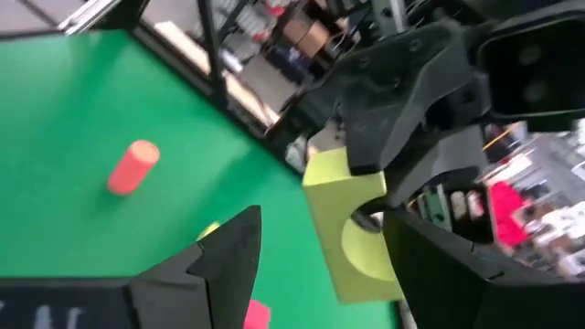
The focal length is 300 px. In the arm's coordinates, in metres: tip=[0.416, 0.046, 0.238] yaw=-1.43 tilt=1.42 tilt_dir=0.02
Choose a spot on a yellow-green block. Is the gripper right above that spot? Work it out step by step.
Yellow-green block: pixel (338, 191)
Where the gripper would land: (323, 216)
Offset right in the image ≈ -0.003 m
Offset up in the image ≈ 0.001 m
Image right, in the arm's axes = (cos(yaw), sin(yaw)) = (cos(-1.43), sin(-1.43)) = (0.140, -0.990)
Image up, in the arm's axes = (-sin(yaw), cos(yaw)) = (0.990, 0.140)
Move = offset right * image right + offset up * image up = -0.003 * (0.140, -0.990) + 0.001 * (0.990, 0.140) = (0.001, 0.003) m
Goal = tip + move = (0.416, 0.046) + (0.001, 0.003) = (0.417, 0.049) m
Distance to move = sqrt(0.001^2 + 0.003^2) = 0.003 m
Lined up (within 0.02 m)? 0.003 < 0.02, so yes
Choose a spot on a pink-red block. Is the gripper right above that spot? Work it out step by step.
Pink-red block: pixel (259, 307)
Where the gripper would land: (323, 216)
Offset right in the image ≈ 0.103 m, after correcting for the viewing angle (in raw pixels, the point is left of the landing spot)
Offset up in the image ≈ 0.106 m, after correcting for the viewing angle (in raw pixels, the point is below the landing spot)
Image right, in the arm's axes = (cos(yaw), sin(yaw)) = (cos(-1.43), sin(-1.43)) = (0.140, -0.990)
Image up, in the arm's axes = (-sin(yaw), cos(yaw)) = (0.990, 0.140)
Move = offset right * image right + offset up * image up = 0.103 * (0.140, -0.990) + 0.106 * (0.990, 0.140) = (0.119, -0.087) m
Goal = tip + move = (0.416, 0.046) + (0.119, -0.087) = (0.535, -0.041) m
Distance to move = sqrt(0.119^2 + (-0.087)^2) = 0.147 m
Lined up (within 0.02 m)? 0.147 >= 0.02, so no
